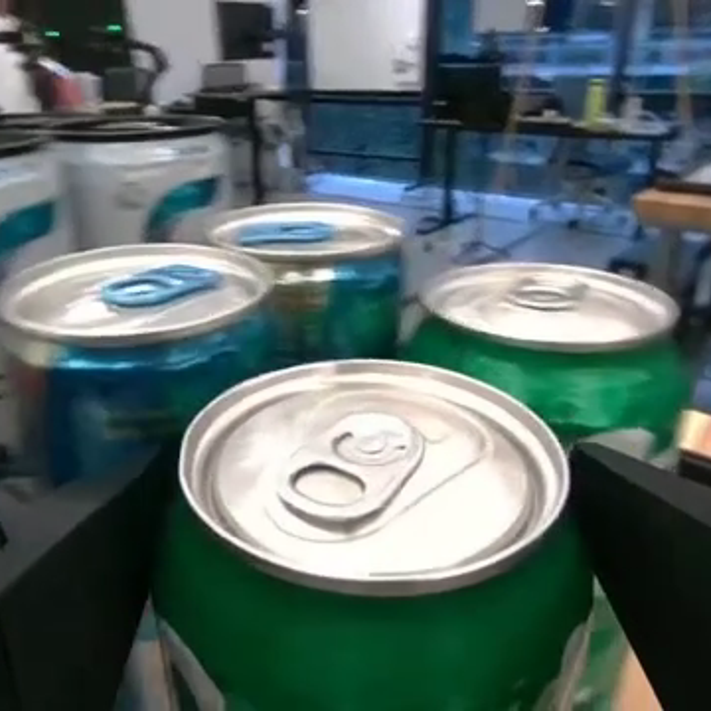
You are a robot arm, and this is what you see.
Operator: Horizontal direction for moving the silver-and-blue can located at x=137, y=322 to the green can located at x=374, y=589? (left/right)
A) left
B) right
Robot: B
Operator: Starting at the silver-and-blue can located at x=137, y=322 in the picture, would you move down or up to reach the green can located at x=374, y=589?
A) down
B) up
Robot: A
